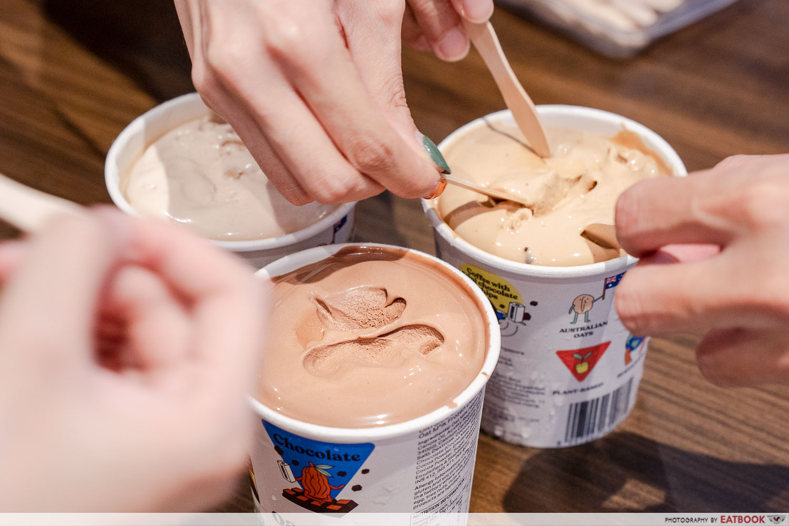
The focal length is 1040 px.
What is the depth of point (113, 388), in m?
0.228
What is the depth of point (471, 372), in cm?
32.0
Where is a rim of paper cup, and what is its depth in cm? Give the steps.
Pixel: (552, 270)
Edge pixels: (457, 249), (659, 135)
Apparent size = √((659 − 457)² + (249 − 135)²) = 232 px
True size ≈ 8.3 cm
Distance = focal length × true size ÷ apparent size = 1040 × 8.3 ÷ 232 = 37.2 cm
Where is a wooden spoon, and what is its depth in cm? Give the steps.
Pixel: (509, 85)
Edge pixels: (468, 20), (547, 156)
Apparent size = √((547 − 468)² + (156 − 20)²) = 157 px
True size ≈ 6.0 cm
Distance = focal length × true size ÷ apparent size = 1040 × 6.0 ÷ 157 = 39.7 cm
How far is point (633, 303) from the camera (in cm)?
28.0
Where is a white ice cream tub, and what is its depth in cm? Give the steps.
Pixel: (555, 320)
Edge pixels: (555, 105), (557, 445)
Apparent size = √((557 − 555)² + (445 − 105)²) = 340 px
True size ≈ 12.2 cm
Distance = focal length × true size ÷ apparent size = 1040 × 12.2 ÷ 340 = 37.3 cm
